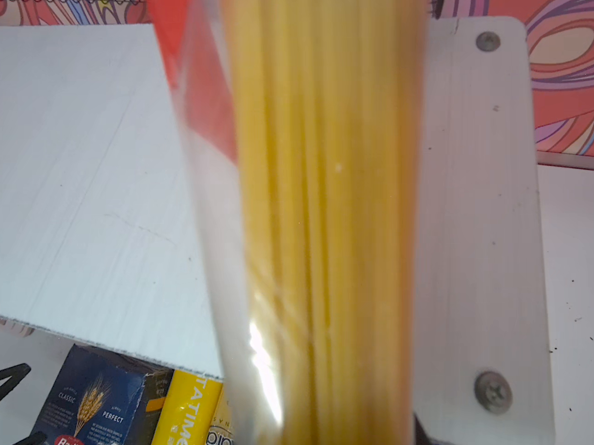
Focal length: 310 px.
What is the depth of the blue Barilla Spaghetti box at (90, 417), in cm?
41.9
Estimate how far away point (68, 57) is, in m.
0.236
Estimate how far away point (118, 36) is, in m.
0.236
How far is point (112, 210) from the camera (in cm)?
17.5
